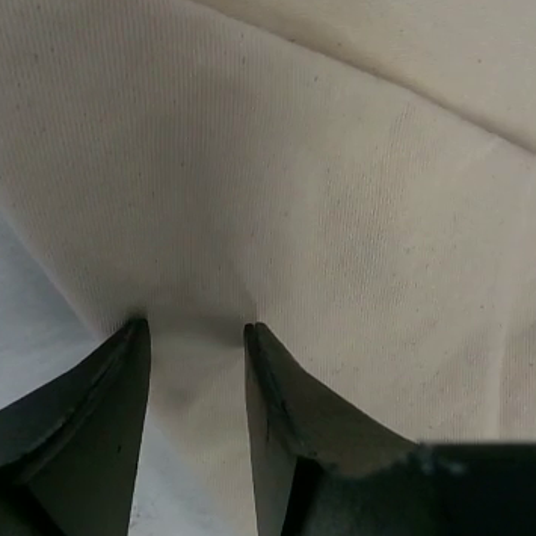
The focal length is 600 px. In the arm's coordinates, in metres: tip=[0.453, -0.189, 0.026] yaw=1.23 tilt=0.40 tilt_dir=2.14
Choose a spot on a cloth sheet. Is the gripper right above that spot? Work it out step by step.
Cloth sheet: pixel (360, 123)
Going straight down, the gripper lands at: (196, 329)
Gap right in the picture: about 0.037 m
Gap up in the picture: about 0.050 m
Picture right, in the arm's axes = (cos(yaw), sin(yaw)) = (cos(1.23), sin(1.23)) = (0.334, 0.942)
Picture up, in the arm's axes = (-sin(yaw), cos(yaw)) = (-0.942, 0.334)
Move = gap right * picture right + gap up * picture up = 0.037 * (0.334, 0.942) + 0.050 * (-0.942, 0.334) = (-0.035, 0.052) m
Goal = tip + move = (0.453, -0.189) + (-0.035, 0.052) = (0.418, -0.137) m
Length of the move = sqrt((-0.035)^2 + 0.052^2) = 0.063 m
Lined up (within 0.02 m)? 0.063 >= 0.02, so no
